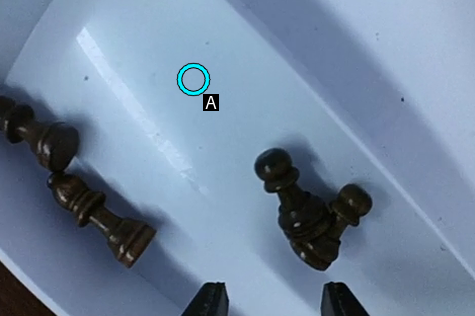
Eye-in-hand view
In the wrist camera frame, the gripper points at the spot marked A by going up.
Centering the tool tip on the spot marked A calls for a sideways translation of 0.024 meters left.
